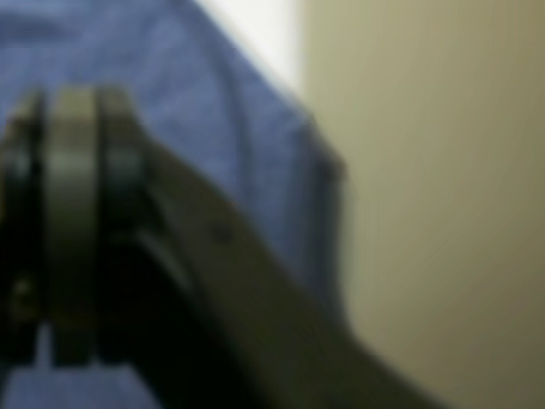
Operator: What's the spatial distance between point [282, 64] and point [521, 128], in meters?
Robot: About 0.102 meters, straight-line.
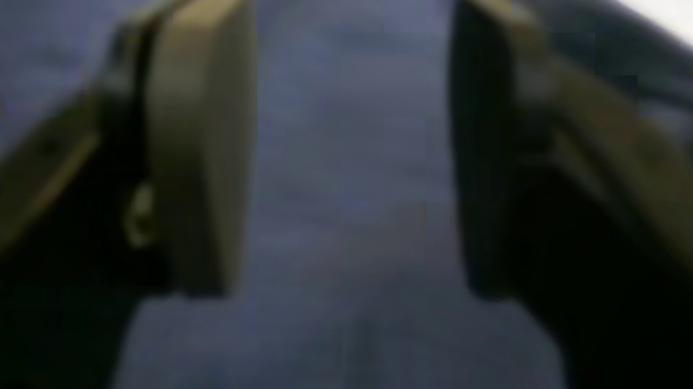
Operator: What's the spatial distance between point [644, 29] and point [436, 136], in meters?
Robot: About 0.088 meters, straight-line.
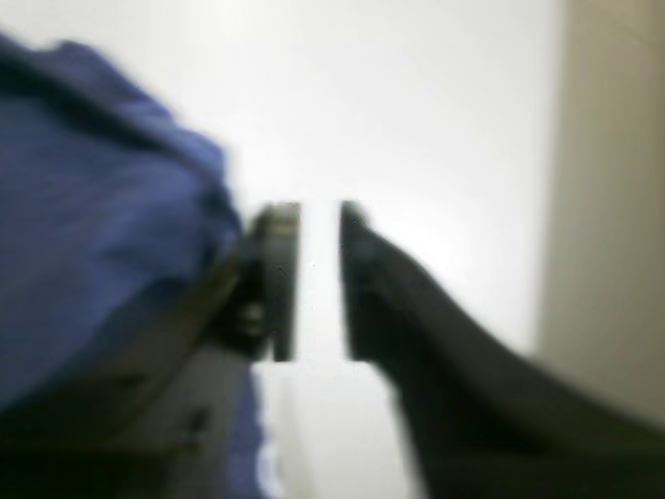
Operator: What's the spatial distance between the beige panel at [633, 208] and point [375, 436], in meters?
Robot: About 0.290 meters, straight-line.
